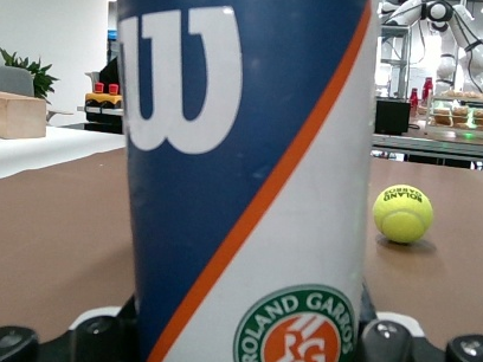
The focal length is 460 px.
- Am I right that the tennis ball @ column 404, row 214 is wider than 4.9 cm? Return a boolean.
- True
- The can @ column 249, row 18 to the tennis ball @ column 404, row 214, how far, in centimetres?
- It comes to 45.6 cm.
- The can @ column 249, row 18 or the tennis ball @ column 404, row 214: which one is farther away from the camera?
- The tennis ball is deeper.
